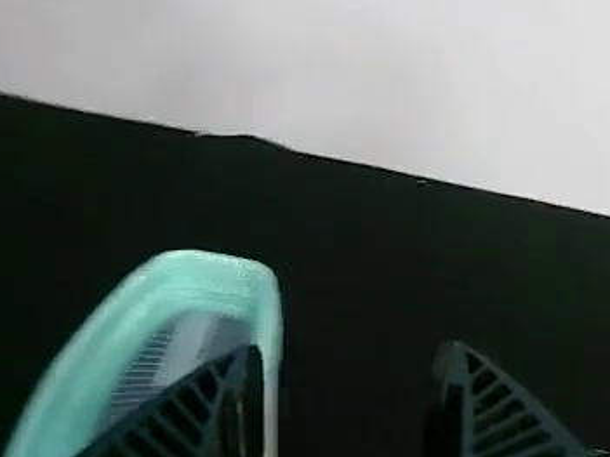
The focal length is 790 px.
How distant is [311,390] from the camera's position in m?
0.438

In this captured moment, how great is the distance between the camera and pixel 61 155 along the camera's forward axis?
2.127 ft

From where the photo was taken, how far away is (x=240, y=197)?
58.0 centimetres

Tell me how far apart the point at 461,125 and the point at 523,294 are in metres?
0.130

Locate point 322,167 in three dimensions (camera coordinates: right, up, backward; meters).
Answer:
(0.013, 0.046, -0.599)

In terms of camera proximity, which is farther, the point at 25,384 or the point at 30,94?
the point at 30,94

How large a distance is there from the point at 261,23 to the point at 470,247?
0.215 meters

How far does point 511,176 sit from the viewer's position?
1.799 feet

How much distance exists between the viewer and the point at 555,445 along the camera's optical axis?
0.337 feet

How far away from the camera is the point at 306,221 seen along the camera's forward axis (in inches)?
21.69

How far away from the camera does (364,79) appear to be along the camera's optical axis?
55.2 cm

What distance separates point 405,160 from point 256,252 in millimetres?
135

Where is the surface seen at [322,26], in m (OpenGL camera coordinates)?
(0.012, 0.138, -0.541)

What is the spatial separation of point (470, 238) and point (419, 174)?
0.266 feet

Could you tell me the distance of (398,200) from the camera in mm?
560

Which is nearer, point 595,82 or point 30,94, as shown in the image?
point 595,82

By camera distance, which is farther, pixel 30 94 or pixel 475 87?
pixel 30 94

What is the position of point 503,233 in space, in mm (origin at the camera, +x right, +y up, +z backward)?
(131, -3, -521)

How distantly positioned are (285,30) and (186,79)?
0.353ft

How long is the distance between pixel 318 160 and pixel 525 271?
18.9cm

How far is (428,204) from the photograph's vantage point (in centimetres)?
55.3
